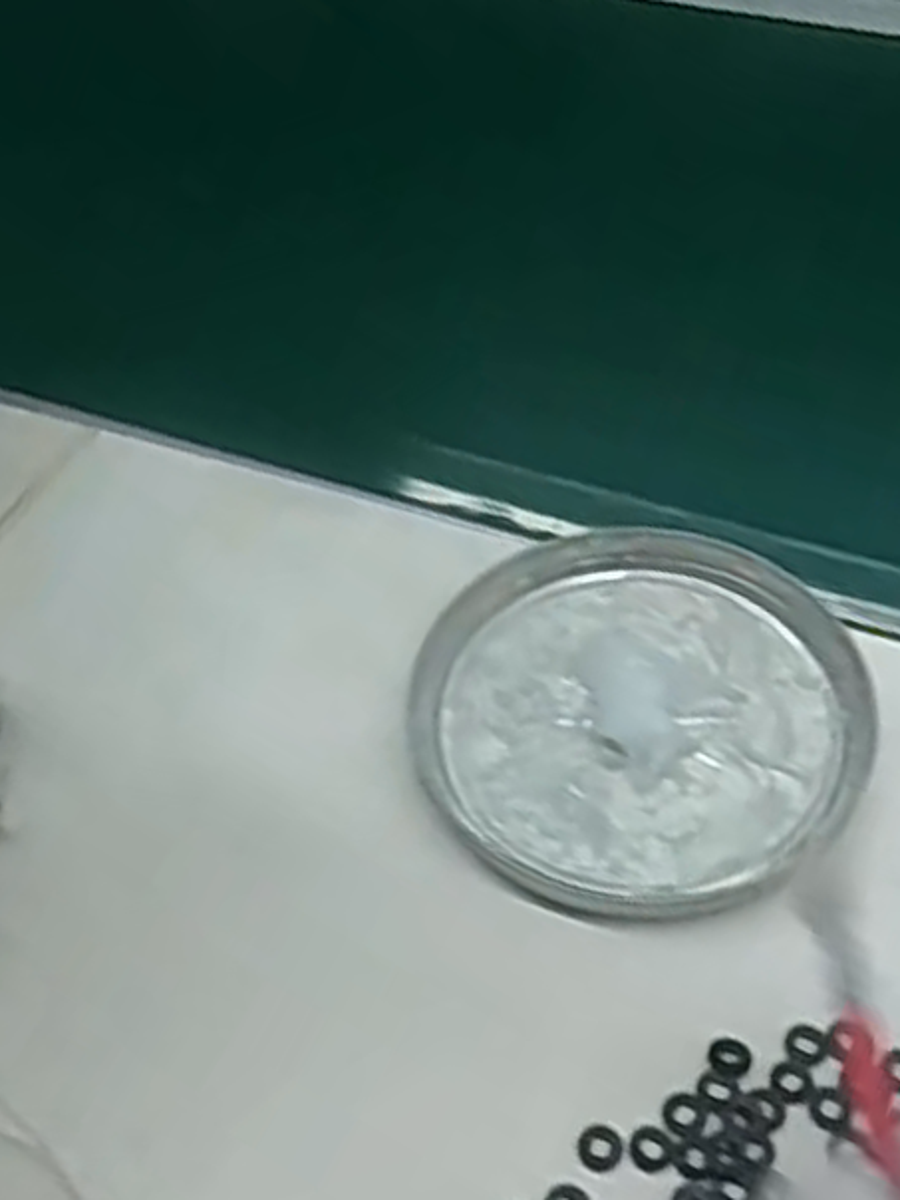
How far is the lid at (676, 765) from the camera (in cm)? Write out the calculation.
Edge pixels: (407, 724), (877, 724)
Real size ≈ 13.8 cm
Size in the image = 877 - 407 = 470 px
Focal length ≈ 1330 px
Distance from the camera = focal length · real size / size in the image = 1330 · 13.8 / 470 = 39.1 cm
